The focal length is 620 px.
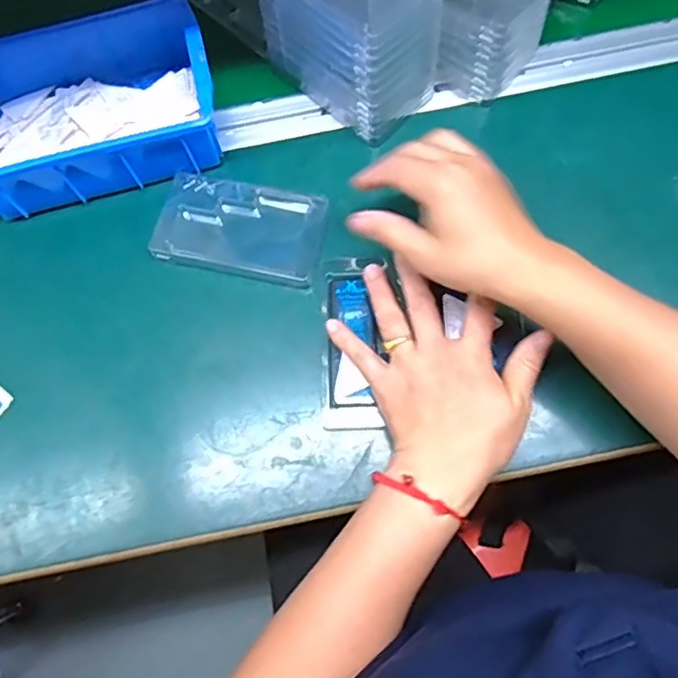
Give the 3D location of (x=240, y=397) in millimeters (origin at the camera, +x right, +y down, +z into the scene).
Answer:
(-73, 43, 462)

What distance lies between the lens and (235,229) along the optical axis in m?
0.494

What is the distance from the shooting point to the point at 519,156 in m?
0.482

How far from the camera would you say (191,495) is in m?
0.441

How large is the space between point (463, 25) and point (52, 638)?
4.047ft

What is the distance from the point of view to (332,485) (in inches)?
17.26

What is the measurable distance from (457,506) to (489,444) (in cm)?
4.3

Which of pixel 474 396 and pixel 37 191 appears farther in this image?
pixel 37 191

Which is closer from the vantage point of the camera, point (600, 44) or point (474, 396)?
point (474, 396)

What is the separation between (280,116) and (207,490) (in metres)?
0.311

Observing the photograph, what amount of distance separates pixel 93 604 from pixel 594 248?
1.160 m

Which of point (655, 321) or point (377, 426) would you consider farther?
point (377, 426)

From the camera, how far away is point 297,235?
48.5 cm

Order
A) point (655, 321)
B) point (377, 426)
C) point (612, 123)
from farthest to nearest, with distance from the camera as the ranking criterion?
point (612, 123), point (377, 426), point (655, 321)

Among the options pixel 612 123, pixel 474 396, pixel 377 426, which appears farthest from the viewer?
pixel 612 123

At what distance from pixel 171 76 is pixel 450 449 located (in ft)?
1.245

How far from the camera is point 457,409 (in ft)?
1.299

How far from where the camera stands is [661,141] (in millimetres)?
482

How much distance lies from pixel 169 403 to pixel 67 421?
76 millimetres

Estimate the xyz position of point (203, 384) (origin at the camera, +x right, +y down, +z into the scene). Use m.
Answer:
(-0.101, 0.033, 0.467)

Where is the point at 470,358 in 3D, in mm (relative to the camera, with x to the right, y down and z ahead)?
(85, 13, 404)

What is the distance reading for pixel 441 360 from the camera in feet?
1.337

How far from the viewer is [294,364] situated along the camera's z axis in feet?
1.517
